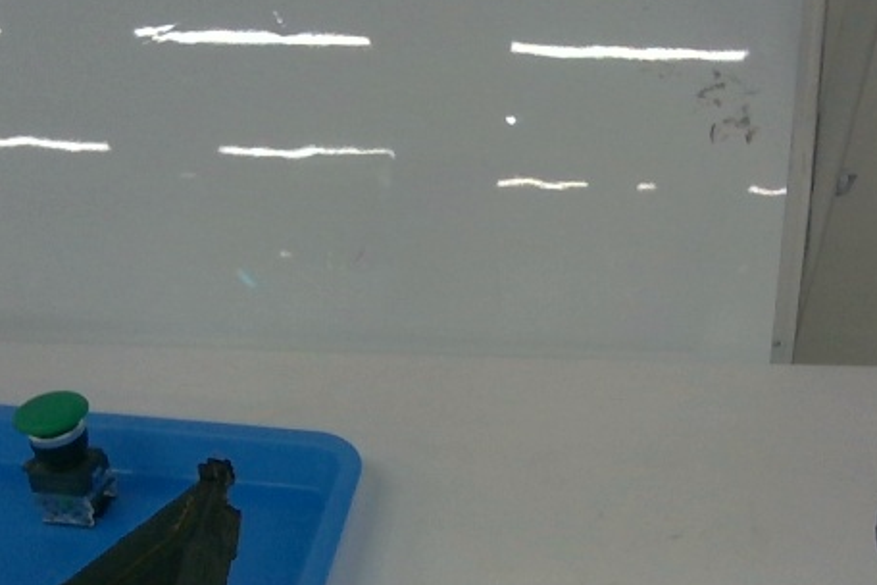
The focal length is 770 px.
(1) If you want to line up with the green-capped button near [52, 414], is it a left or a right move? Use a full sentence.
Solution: Horizontally, the green-capped button near [52, 414] is offset from the gripper to the left.
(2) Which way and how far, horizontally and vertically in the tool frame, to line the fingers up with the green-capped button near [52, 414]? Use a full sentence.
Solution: The alignment correction needed for the green-capped button near [52, 414] in the end effector's frame is 9.9 inches left and 7.0 inches down.
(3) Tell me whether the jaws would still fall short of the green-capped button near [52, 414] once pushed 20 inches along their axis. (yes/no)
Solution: no
